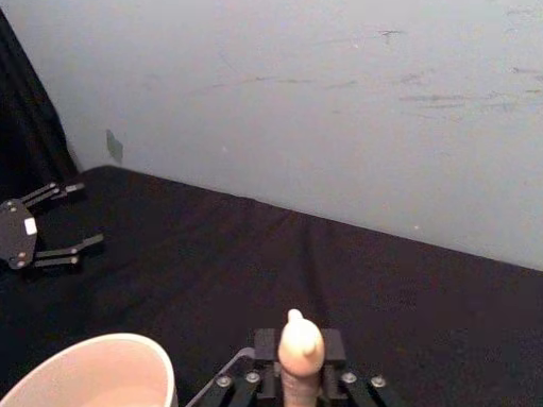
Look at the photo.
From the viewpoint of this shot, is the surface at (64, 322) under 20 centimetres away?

nope

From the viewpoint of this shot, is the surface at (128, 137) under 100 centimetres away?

yep

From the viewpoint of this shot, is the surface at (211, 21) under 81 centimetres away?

yep

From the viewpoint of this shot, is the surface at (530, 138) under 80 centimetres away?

yep

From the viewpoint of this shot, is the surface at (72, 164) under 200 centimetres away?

yep

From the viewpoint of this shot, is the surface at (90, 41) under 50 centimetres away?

nope

